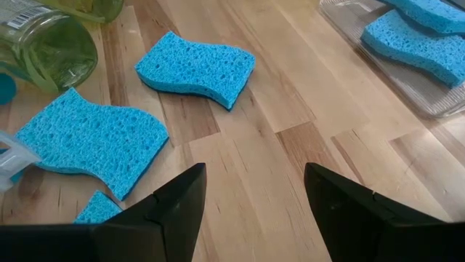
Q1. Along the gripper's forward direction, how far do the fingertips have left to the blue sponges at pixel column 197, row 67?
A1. around 14.1 cm

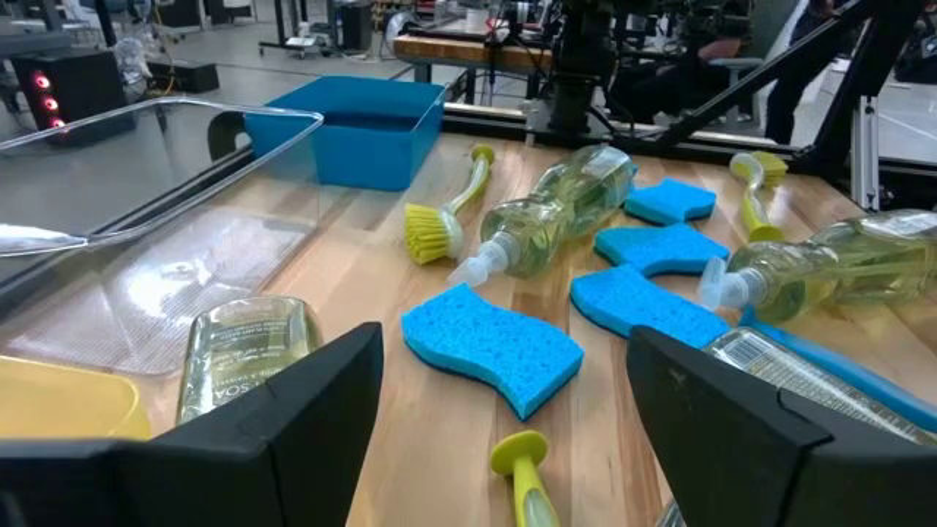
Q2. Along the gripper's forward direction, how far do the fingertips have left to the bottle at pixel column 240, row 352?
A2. around 8.5 cm

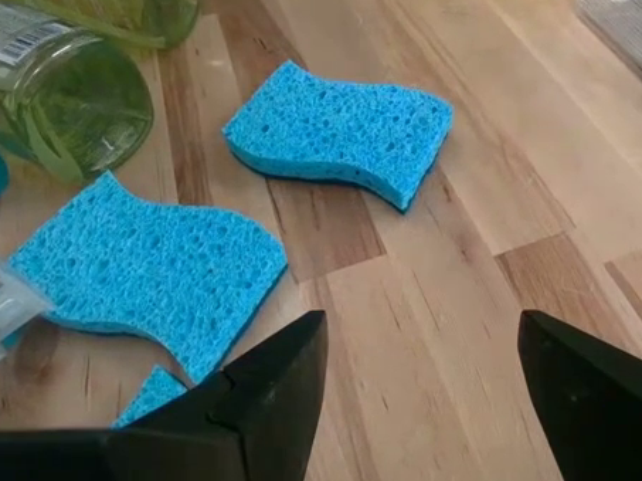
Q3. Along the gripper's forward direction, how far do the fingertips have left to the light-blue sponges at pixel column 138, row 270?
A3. around 8.1 cm

